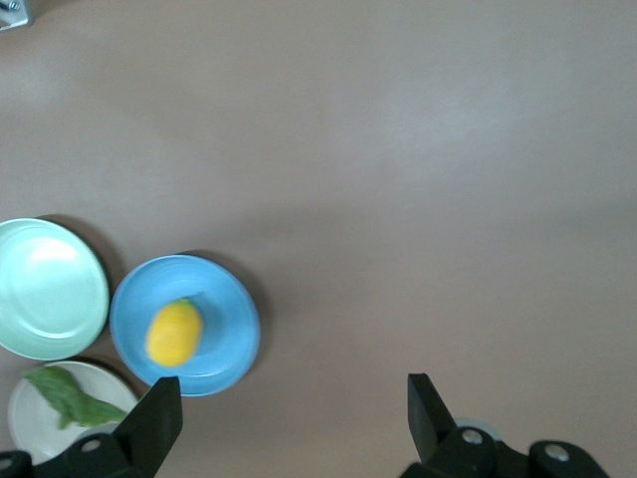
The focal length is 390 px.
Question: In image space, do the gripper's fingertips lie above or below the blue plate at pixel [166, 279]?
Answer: below

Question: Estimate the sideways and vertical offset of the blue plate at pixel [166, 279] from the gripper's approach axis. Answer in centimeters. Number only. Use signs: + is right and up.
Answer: -19.0, -3.2

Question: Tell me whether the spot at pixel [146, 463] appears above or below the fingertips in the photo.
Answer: below

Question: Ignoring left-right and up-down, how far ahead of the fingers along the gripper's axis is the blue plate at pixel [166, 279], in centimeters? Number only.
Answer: 34.6

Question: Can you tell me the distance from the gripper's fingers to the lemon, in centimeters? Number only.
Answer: 34.9

